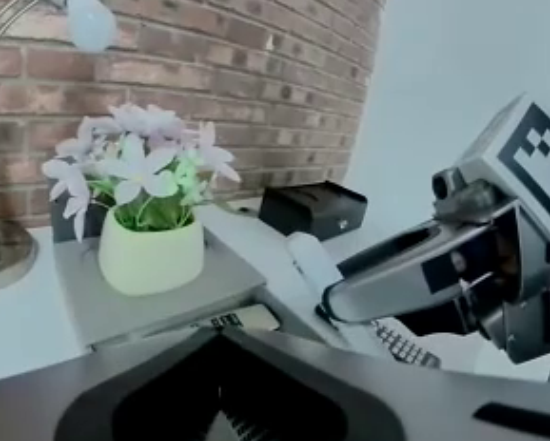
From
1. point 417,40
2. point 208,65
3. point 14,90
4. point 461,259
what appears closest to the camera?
point 461,259

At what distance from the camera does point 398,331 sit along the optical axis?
435mm

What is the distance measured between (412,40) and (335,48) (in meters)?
0.32

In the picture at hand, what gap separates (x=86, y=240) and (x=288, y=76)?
0.61m

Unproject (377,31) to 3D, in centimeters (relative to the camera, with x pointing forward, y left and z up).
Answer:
(90.0, -39.3, 65.7)

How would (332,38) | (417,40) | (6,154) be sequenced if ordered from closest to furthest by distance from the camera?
(6,154) < (332,38) < (417,40)

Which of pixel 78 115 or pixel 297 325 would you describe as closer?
pixel 297 325

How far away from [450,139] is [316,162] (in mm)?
439

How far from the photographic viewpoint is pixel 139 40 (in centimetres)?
39.9

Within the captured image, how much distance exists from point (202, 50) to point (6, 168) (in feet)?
1.38

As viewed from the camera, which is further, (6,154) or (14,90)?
(6,154)

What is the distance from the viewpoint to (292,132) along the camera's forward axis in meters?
0.80

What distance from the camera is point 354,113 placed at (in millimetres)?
998

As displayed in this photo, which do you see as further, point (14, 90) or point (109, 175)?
point (14, 90)

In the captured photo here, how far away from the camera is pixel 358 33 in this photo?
0.82 m

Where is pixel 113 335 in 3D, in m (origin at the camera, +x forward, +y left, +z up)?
(0.240, 0.149, -0.115)

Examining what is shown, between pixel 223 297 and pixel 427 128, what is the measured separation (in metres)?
0.89

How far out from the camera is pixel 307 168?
921 millimetres

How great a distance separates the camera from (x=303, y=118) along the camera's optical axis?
0.81m

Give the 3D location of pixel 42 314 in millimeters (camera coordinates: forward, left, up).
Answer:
(271, 271, -123)

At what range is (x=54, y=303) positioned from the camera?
292 mm

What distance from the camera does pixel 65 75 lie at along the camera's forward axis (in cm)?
33.8

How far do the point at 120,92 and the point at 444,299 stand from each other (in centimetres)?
51.8
